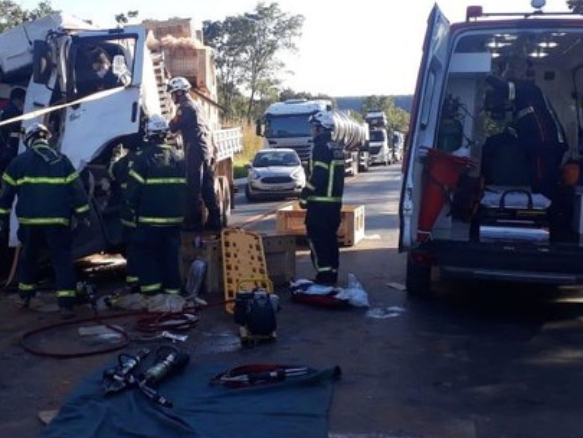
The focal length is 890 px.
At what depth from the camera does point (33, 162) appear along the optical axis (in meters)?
8.14

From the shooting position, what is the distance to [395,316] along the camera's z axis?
8.38m

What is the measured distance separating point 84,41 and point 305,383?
554cm

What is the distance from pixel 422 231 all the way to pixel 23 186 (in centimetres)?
367

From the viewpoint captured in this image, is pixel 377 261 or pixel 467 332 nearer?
pixel 467 332

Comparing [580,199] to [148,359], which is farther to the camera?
[580,199]

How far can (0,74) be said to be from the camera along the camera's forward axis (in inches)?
421

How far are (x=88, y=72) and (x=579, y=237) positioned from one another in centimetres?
552

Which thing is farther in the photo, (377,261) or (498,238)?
(377,261)

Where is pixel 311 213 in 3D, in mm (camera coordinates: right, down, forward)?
(218, -55, 9693)

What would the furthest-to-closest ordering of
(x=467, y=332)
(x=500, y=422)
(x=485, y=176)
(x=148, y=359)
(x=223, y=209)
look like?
1. (x=223, y=209)
2. (x=485, y=176)
3. (x=467, y=332)
4. (x=148, y=359)
5. (x=500, y=422)

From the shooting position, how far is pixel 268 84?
2380 inches

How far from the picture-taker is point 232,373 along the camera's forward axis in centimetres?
610

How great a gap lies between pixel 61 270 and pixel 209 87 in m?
7.99

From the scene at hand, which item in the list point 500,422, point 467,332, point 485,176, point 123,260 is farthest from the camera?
point 123,260

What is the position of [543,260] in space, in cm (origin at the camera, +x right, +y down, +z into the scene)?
(216, 35, 773)

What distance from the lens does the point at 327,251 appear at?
32.0 feet

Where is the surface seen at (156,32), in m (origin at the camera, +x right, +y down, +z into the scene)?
(-2.38, -3.28, 15.63)

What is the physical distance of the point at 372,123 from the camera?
50.5 meters

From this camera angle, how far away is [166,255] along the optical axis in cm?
884

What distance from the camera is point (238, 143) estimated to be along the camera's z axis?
1812 cm

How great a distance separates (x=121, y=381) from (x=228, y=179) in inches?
401

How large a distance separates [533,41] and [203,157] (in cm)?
419
